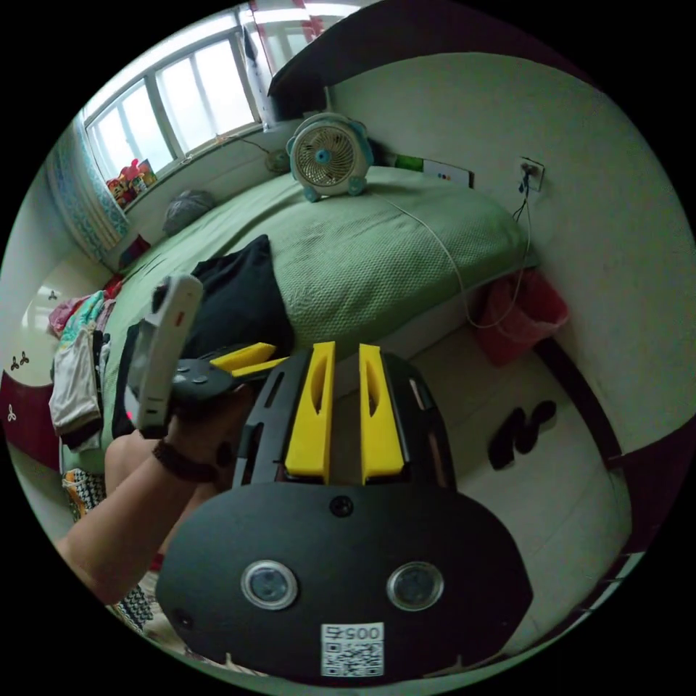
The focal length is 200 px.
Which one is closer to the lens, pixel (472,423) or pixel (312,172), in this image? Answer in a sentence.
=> From the camera's viewpoint, the closer of pixel (472,423) and pixel (312,172) is pixel (312,172).
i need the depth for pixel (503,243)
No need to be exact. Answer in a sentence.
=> Pixel (503,243) lies at roughly 15 inches from the camera.
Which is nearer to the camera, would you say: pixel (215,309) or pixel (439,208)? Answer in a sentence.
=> Between pixel (215,309) and pixel (439,208), the lens is nearest to pixel (215,309).
